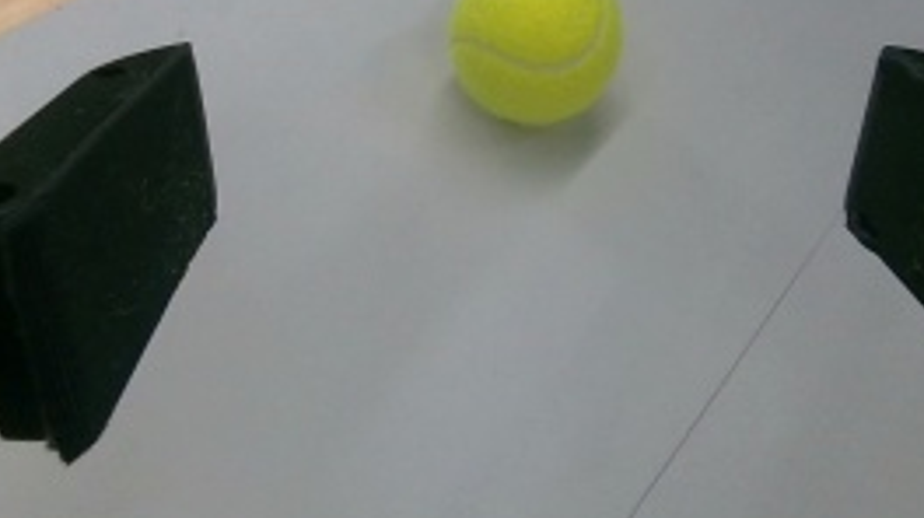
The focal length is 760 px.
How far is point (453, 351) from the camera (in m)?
0.246
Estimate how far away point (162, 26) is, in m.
0.322
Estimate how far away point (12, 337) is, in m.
0.065
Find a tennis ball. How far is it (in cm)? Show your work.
Position in the image: (537, 19)
Edge pixels: (453, 36), (621, 36)
Size in pixels = 621 − 453 = 168 px
Actual size ≈ 6.1 cm
Distance from the camera = focal length × actual size / size in pixels = 760 × 6.1 / 168 = 27.6 cm
